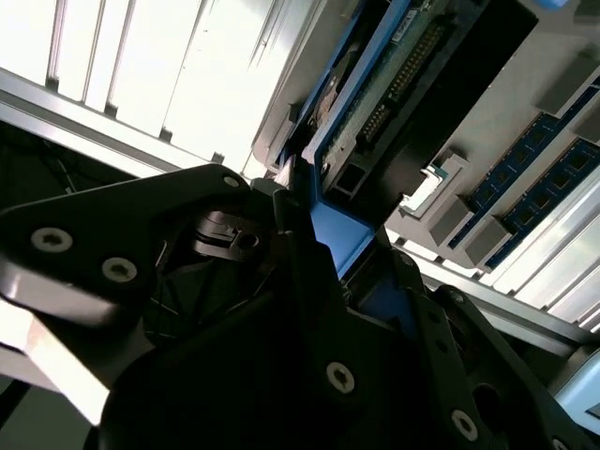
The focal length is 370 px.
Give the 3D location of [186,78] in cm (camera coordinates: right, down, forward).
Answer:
(-7.5, -9.6, 24.4)

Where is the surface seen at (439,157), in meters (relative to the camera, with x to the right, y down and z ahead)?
(0.098, -0.046, 0.258)

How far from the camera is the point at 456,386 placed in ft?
0.245

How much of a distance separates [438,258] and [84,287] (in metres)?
0.298

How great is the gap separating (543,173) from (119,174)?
1.192 meters

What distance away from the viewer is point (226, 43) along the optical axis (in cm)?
23.4

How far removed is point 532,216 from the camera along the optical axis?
0.258 meters

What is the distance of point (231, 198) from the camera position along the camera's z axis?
10.7 cm

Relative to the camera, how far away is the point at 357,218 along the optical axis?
121 mm

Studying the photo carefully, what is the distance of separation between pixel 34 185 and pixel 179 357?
1422mm

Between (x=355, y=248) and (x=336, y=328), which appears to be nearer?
(x=336, y=328)

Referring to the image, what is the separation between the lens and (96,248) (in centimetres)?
6.7

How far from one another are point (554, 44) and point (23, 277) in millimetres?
282

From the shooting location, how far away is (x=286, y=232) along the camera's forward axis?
0.098 meters

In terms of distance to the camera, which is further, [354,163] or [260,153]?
[260,153]

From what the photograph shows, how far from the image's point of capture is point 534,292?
32.9 cm

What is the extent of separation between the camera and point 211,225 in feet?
0.344

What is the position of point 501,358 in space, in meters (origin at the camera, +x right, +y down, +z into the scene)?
(0.054, 0.036, 0.098)

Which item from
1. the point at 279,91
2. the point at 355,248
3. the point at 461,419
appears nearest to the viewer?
the point at 461,419

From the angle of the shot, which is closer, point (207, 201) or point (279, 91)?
point (207, 201)

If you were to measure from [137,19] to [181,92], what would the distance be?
0.159 feet

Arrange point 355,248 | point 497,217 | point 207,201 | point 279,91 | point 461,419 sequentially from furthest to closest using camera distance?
point 497,217
point 279,91
point 355,248
point 207,201
point 461,419

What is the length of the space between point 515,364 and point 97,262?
0.103m
